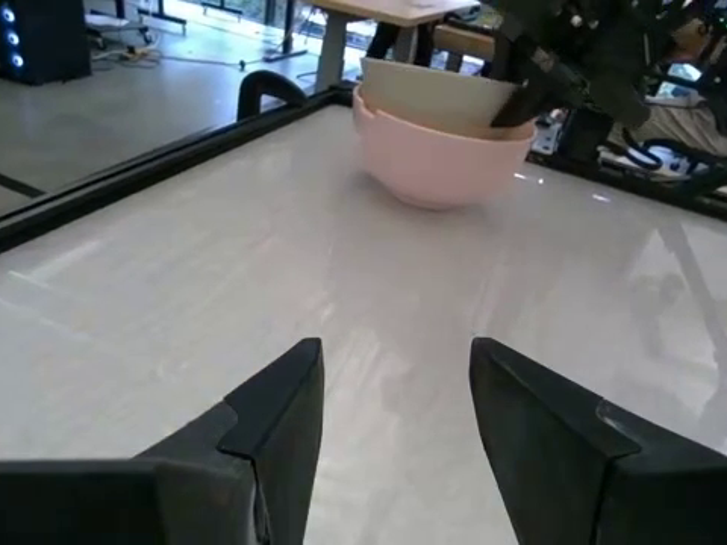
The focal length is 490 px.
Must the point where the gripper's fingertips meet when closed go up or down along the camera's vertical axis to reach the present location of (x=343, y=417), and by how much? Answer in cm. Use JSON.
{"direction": "down", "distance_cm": 6.2}

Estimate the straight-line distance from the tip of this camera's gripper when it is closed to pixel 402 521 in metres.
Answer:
0.157

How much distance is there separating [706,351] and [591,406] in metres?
0.400

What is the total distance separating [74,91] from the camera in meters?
2.700

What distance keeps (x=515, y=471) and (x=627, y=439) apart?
0.025m

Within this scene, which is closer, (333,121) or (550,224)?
(550,224)

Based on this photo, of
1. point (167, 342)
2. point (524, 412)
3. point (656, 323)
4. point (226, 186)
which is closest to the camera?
point (524, 412)

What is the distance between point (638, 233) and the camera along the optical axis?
56.2cm

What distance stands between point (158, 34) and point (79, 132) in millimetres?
2155

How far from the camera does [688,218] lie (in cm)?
63.1

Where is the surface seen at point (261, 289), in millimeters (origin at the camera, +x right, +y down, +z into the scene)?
(-76, 13, 360)

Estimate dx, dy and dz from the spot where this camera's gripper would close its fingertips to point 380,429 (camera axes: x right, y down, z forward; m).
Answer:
(0.002, 0.068, 0.165)

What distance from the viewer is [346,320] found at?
348 millimetres

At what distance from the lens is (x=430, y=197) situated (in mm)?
477

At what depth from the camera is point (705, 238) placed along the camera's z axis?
0.583m

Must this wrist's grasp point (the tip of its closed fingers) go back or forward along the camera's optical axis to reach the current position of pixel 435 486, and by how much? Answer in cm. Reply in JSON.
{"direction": "forward", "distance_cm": 14.0}

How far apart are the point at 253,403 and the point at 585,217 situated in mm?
577

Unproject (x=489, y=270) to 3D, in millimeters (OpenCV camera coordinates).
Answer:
(112, -2, 439)

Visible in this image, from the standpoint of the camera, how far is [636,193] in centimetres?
66.7

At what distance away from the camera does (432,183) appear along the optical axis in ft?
1.513

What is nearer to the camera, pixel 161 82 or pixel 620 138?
pixel 620 138

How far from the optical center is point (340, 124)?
709mm

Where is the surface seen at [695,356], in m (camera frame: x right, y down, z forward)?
(0.257, 0.065, 0.382)

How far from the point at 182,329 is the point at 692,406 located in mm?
345

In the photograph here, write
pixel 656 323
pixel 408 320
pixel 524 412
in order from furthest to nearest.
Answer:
pixel 656 323 → pixel 408 320 → pixel 524 412

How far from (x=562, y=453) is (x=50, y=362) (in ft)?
0.951

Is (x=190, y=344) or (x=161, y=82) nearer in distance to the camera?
(x=190, y=344)
